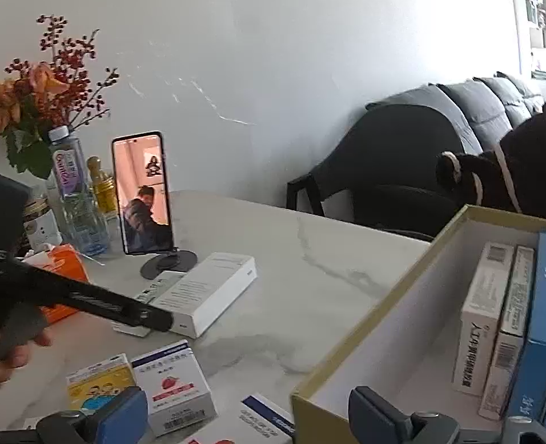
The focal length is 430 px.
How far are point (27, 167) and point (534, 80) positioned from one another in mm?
3620

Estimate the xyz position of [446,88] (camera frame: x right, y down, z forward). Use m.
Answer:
(0.793, -0.634, 1.797)

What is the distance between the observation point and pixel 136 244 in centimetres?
57.2

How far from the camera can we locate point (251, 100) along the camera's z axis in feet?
3.682

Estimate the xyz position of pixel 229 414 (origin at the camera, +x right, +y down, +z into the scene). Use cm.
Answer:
(-3.3, 14.6, 30.3)

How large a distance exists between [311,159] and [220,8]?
548mm

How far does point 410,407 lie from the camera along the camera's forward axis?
314 mm

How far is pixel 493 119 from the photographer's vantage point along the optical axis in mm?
1932

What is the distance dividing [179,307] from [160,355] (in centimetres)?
7.9

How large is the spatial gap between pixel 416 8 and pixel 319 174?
105.7 centimetres

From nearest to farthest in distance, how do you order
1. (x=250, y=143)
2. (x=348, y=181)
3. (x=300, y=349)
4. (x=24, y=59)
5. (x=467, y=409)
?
(x=467, y=409) < (x=300, y=349) < (x=24, y=59) < (x=250, y=143) < (x=348, y=181)

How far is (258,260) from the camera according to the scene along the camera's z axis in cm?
59.9

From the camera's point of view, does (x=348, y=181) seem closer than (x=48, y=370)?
No

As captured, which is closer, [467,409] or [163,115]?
[467,409]

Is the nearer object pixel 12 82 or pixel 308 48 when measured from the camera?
pixel 12 82

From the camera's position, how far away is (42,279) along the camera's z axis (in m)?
0.256

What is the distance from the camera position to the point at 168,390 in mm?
336

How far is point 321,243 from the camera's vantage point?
0.623 meters

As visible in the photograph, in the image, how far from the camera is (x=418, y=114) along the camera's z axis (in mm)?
1169

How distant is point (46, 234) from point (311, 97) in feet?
2.899

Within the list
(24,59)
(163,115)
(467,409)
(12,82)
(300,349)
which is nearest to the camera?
(467,409)

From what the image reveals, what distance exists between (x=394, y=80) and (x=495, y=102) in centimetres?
80.0

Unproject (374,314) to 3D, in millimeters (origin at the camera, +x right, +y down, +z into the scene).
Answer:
(64, 56, 258)
